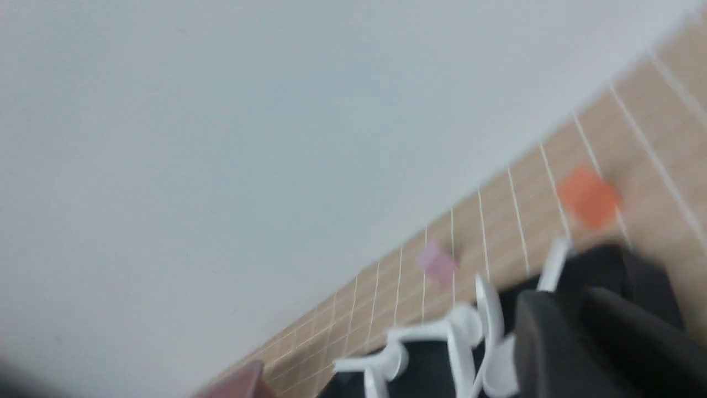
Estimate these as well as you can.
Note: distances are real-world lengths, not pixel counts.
[INFO] direct distance the point at 15,182–the point at 367,130: 52.9 centimetres
[INFO] spatial distance the point at 451,78 to the point at 310,138: 19.2 centimetres
[INFO] depth to the point at 451,78: 58.5 centimetres
[INFO] depth reading for the point at 310,138: 64.8 centimetres
[INFO] the point at 367,130 depth from viewpoint: 63.3 centimetres
[INFO] true distance the point at 667,37 to the point at 443,151: 26.6 centimetres
[INFO] the point at 667,37 distance from viewpoint: 52.3 centimetres
